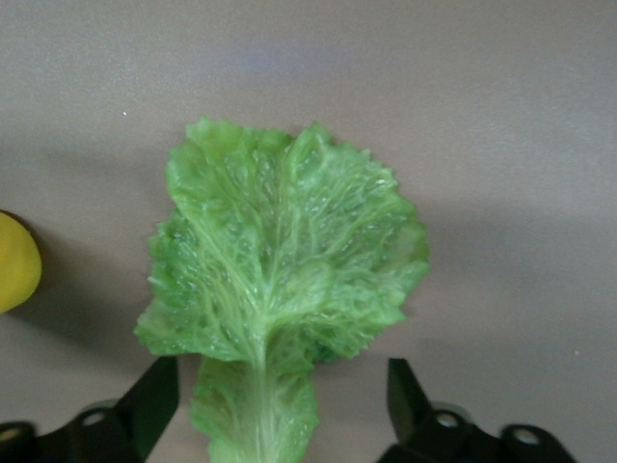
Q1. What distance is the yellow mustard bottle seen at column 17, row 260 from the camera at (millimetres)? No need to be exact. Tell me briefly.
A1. The yellow mustard bottle seen at column 17, row 260 sits about 153 millimeters away.

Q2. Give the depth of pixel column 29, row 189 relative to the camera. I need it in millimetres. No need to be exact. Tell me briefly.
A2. The depth is 164 millimeters.

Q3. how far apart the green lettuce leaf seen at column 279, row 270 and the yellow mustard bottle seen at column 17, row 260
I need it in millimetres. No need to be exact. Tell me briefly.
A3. Approximately 109 millimeters.

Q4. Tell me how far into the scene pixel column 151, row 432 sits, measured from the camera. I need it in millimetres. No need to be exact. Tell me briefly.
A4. It's about 126 millimeters away.

